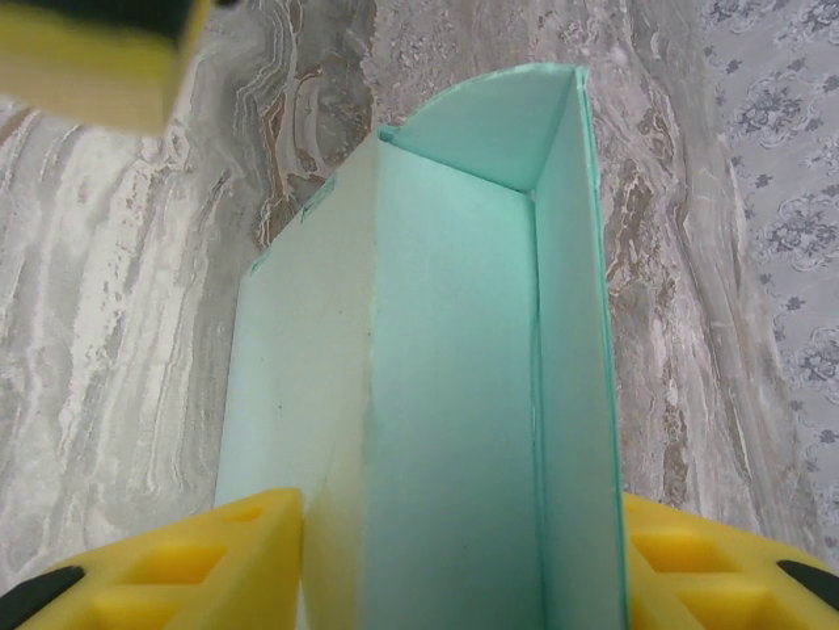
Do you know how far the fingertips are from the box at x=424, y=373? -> 29mm.
